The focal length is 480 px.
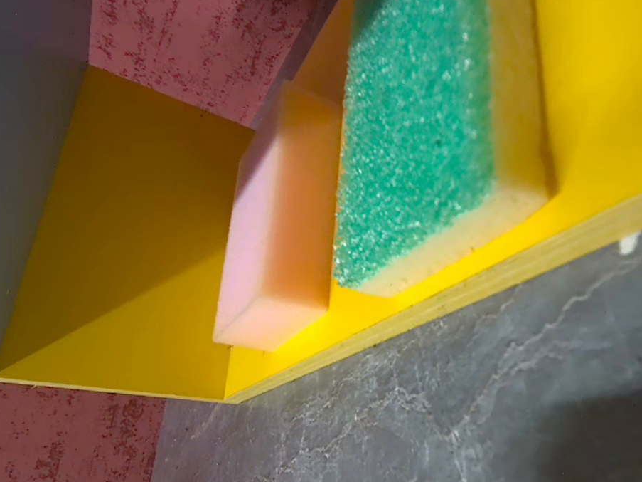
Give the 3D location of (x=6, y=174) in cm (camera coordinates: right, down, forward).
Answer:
(-12.1, -2.3, 22.4)

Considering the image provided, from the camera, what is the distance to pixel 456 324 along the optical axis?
0.139 m

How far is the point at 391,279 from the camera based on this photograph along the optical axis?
5.35 inches

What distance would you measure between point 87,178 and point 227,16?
213 mm

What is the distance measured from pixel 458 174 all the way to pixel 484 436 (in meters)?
0.064

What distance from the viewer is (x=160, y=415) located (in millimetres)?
716

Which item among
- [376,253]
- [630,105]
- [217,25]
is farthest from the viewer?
[217,25]

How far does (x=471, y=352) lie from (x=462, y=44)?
0.075 metres

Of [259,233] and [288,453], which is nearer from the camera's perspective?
[259,233]

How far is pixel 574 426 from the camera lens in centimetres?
9.2

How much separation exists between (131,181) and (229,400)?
0.150 metres

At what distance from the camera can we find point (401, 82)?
137 mm

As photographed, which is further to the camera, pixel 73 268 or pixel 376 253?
pixel 73 268

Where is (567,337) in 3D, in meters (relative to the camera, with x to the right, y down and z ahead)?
(0.056, 0.020, 0.099)

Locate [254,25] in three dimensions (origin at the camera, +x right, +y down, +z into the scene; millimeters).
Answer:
(-54, -183, 484)

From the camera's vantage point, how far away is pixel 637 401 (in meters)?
0.080

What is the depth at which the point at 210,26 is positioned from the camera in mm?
493

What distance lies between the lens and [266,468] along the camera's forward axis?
10.35 inches

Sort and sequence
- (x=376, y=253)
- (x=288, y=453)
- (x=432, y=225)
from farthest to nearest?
(x=288, y=453) > (x=376, y=253) > (x=432, y=225)

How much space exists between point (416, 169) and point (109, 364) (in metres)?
0.260

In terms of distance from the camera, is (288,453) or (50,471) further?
(50,471)

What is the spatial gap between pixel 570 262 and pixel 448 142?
0.128 ft

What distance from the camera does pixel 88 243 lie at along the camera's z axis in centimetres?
33.2
